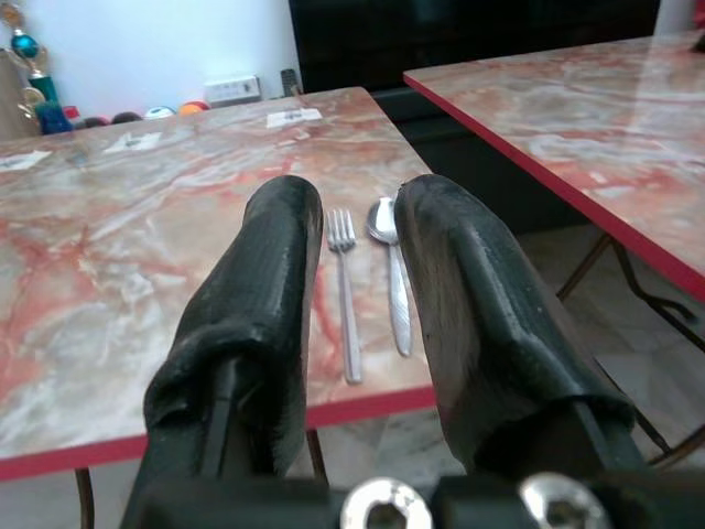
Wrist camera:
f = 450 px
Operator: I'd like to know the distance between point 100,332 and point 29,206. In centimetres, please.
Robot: 37.9
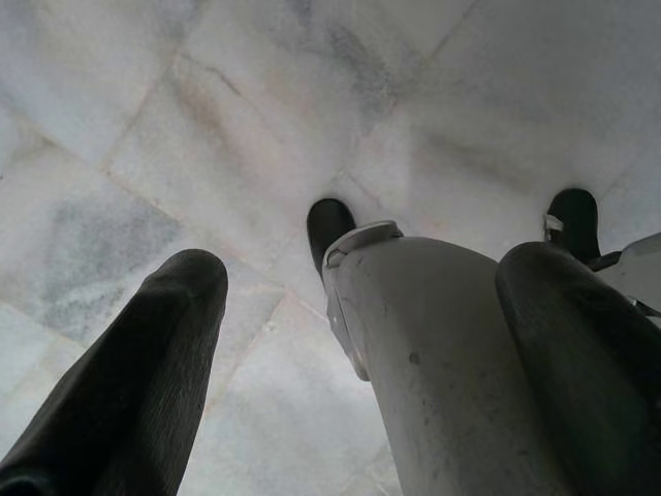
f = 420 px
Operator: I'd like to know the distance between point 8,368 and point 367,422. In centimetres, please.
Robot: 52.7
